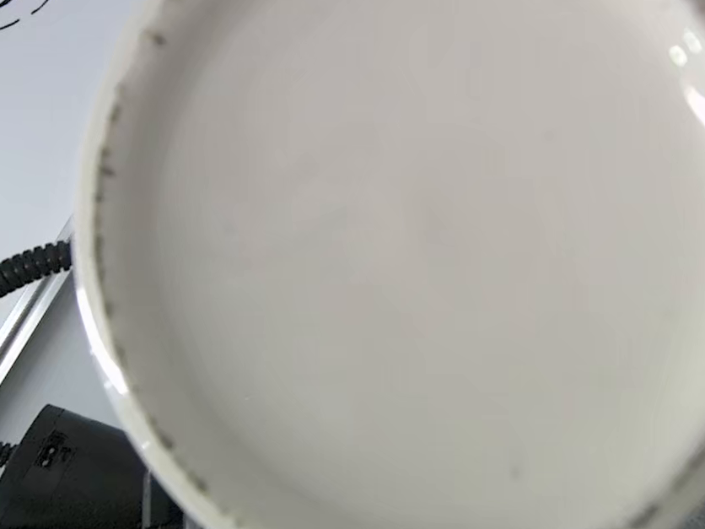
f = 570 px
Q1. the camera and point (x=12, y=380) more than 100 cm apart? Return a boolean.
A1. false

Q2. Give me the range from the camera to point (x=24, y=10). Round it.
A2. approximately 63 cm

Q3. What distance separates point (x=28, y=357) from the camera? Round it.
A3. approximately 69 cm

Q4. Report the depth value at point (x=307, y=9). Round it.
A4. approximately 5 cm

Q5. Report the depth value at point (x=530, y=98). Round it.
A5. approximately 5 cm

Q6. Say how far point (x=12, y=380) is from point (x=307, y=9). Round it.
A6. approximately 75 cm

